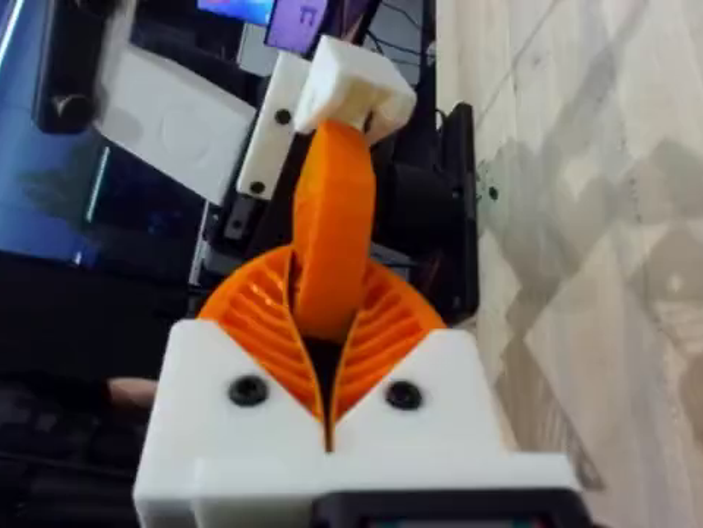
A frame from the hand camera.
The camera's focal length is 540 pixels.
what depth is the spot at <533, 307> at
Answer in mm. 349 mm
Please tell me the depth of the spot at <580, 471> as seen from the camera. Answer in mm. 284 mm
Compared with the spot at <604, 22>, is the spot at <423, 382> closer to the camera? yes
